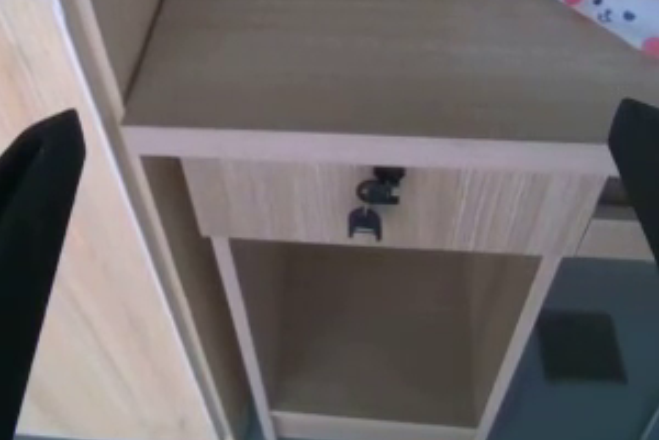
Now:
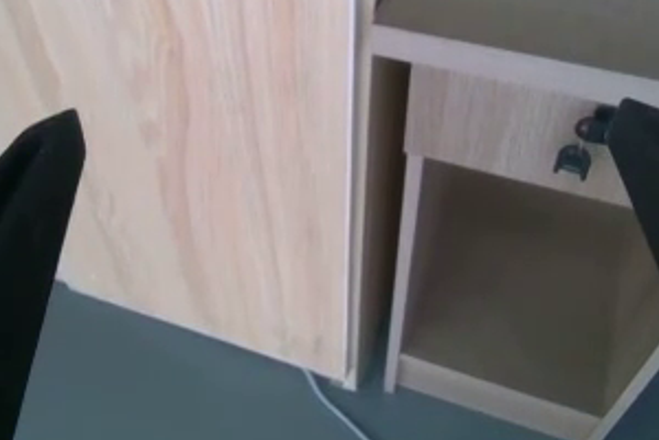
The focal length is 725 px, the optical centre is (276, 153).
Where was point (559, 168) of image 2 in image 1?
[353, 230]
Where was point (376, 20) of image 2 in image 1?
[125, 121]
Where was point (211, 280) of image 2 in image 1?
[52, 388]
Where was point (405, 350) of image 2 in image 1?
[275, 408]
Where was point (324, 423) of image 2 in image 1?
out of view
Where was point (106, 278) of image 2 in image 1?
out of view
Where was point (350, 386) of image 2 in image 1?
out of view
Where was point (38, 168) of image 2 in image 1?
on the gripper
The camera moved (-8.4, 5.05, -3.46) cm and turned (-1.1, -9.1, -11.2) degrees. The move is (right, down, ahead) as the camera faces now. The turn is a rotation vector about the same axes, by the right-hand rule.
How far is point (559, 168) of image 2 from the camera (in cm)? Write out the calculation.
Same point in image 1: (353, 230)
Lens distortion: small
Corrected for the turn = (353, 230) rotated by (1.1, 9.1, 11.2) degrees = (456, 243)
Shift in x = 456 - 559 = -103 px
Pixels from centre = 456 - 276 = 180 px
Depth = (focal length * move right - pixels from centre * move ahead) / shift = (725 * (-8.4) - 180 * (-3.46)) / (-103) = (-6090 - (-622.8)) / (-103) = -5467.2 / (-103) = 53.1 cm
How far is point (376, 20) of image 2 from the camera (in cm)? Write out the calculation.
Same point in image 1: (125, 121)
Lens distortion: small
Corrected for the turn = (125, 121) rotated by (1.1, 9.1, 11.2) degrees = (252, 91)
Shift in x = 252 - 376 = -124 px
Pixels from centre = 252 - 276 = -24 px
Depth = (focal length * move right - pixels from centre * move ahead) / shift = (725 * (-8.4) - (-24) * (-3.46)) / (-124) = (-6090 - 83.04) / (-124) = -6173.04 / (-124) = 49.8 cm
